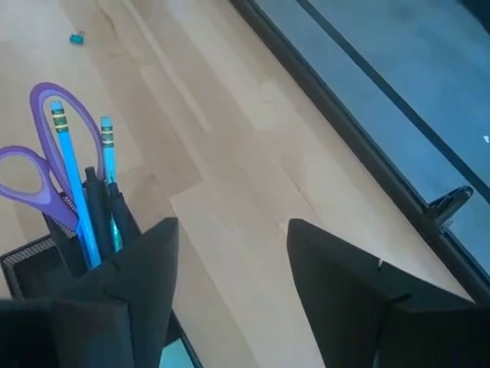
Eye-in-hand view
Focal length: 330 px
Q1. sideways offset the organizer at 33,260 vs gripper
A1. Left 15.9 centimeters

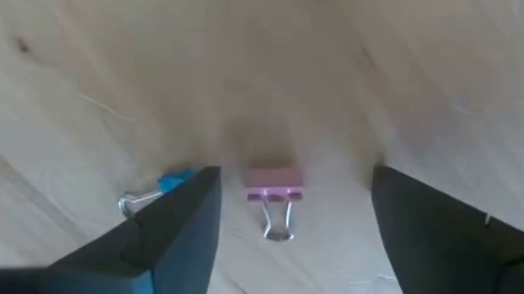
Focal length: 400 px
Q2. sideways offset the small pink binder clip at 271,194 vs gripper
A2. Left 1.0 centimeters

